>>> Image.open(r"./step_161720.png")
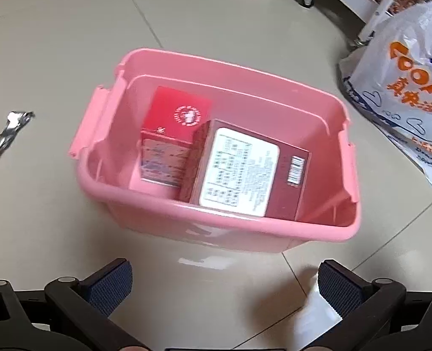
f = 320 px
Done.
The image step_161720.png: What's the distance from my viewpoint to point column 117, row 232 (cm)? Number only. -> 38.6
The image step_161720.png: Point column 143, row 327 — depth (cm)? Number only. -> 33.9
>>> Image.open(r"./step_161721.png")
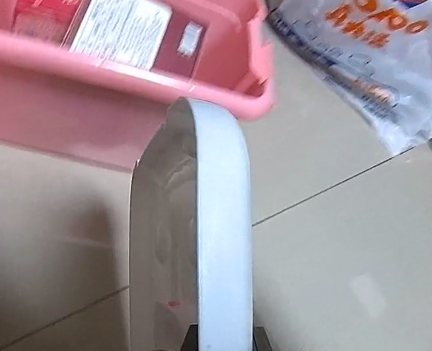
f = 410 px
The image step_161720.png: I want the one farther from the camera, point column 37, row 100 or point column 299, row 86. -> point column 37, row 100
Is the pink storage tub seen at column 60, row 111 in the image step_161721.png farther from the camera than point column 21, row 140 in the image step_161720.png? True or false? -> false
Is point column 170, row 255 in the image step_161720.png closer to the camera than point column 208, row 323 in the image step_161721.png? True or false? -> false
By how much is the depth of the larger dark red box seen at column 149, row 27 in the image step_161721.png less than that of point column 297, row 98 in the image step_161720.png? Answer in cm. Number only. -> 6.1
